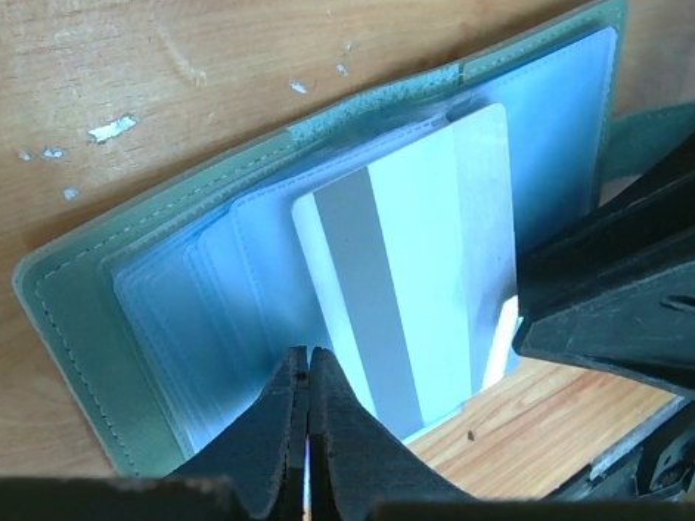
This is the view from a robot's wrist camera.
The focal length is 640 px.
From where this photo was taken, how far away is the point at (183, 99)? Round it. 11 cm
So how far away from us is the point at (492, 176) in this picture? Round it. 16 cm
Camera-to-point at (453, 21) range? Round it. 15 cm
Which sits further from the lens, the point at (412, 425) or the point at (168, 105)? the point at (412, 425)
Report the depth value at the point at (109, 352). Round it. 12 cm
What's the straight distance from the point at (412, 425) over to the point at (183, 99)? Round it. 11 cm
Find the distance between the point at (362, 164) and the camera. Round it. 13 cm
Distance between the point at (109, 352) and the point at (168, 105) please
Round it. 5 cm
